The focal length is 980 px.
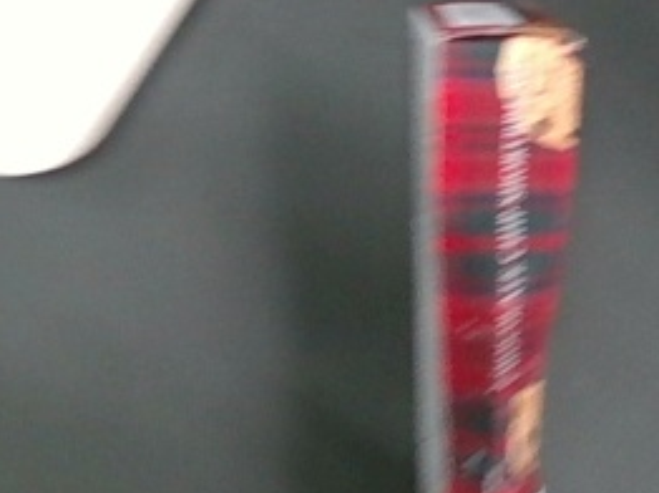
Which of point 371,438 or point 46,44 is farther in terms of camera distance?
point 371,438

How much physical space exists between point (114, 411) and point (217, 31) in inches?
5.89

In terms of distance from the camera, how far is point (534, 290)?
0.30m

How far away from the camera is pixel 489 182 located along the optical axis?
28.2cm

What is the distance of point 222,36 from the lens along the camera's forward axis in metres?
0.33

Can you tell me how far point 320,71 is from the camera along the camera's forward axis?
0.34 metres

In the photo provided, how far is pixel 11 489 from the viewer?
386 millimetres

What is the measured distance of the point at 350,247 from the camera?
0.36m

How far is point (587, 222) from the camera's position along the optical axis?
0.36 m

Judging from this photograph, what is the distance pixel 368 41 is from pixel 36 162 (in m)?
0.12

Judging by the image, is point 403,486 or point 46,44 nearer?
point 46,44

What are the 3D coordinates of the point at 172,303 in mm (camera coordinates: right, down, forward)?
(-58, 21, 367)

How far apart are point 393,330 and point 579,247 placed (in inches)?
3.03

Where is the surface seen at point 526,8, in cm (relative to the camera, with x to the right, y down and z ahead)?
(6.9, -8.3, 33.2)

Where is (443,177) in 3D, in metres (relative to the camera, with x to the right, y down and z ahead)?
(0.034, -0.021, 0.286)

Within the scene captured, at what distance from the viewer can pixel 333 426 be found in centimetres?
38.2

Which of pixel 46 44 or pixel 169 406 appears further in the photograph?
pixel 169 406

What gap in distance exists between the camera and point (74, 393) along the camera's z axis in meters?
0.38

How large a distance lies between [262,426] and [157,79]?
5.46 inches

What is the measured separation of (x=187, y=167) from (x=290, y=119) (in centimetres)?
4.1

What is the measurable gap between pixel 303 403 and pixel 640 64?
0.588ft
